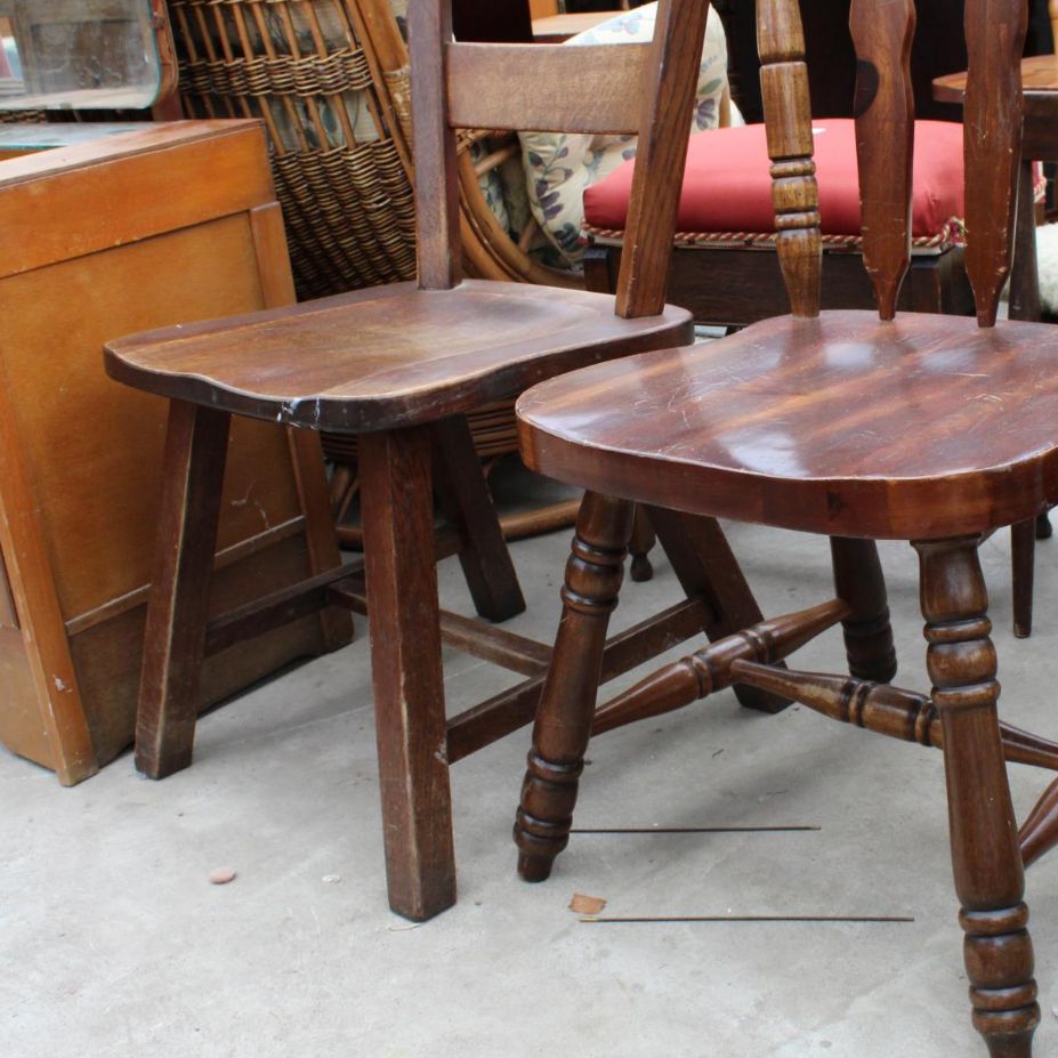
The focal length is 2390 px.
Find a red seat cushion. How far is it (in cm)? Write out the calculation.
Location: (750, 186)
Opposite edges: (588, 195), (960, 178)
Size in the image = sqrt((960 - 588)**2 + (195 - 178)**2) = 372 px
Actual size ~ 41.7 cm
Depth = focal length * actual size / size in the image = 2390 * 41.7 / 372 = 267.9 cm
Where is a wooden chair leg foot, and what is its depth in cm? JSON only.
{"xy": [979, 805], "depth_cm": 184.9}
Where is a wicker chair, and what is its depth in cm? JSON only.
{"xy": [297, 33], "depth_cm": 265.2}
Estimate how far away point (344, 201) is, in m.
2.774
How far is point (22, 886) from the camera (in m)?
2.246
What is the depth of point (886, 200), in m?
2.156
